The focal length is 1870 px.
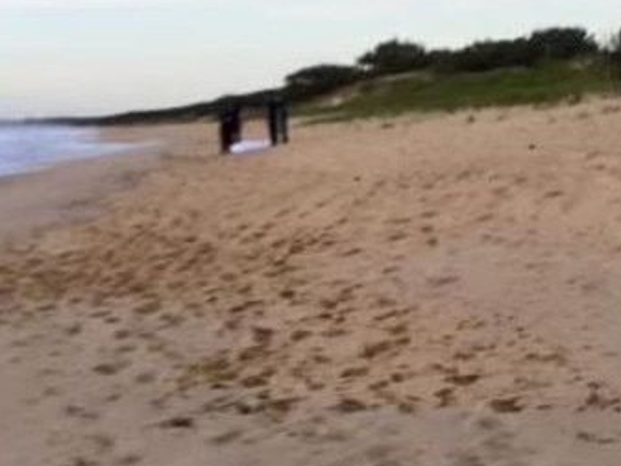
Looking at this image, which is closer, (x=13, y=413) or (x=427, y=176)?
(x=13, y=413)

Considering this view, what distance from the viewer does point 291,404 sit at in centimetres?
818

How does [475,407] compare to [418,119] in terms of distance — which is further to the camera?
[418,119]

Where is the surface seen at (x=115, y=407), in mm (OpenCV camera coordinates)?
(-876, 785, 8452)

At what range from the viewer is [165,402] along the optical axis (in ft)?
27.9

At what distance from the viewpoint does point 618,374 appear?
26.6 feet

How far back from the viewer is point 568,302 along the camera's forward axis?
32.6ft

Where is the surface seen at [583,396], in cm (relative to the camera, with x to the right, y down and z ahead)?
(113, 68, 771)

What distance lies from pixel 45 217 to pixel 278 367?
42.2ft

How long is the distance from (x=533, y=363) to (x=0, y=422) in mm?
2406

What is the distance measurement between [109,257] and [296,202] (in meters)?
2.85

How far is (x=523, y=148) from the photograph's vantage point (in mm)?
18665

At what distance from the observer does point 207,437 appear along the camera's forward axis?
763 centimetres

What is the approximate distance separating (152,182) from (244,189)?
6.37m

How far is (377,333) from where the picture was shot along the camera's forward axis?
31.9 feet

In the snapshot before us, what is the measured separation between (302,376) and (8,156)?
41.7 metres

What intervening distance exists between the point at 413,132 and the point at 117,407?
20025 mm

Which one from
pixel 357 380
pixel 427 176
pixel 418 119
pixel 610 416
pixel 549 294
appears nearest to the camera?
pixel 610 416

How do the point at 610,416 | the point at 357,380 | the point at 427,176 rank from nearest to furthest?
1. the point at 610,416
2. the point at 357,380
3. the point at 427,176

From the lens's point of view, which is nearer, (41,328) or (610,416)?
(610,416)

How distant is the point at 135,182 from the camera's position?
94.0 feet

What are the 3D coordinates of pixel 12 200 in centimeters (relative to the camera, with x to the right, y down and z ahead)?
(-408, -44, 2585)

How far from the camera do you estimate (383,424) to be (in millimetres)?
7575
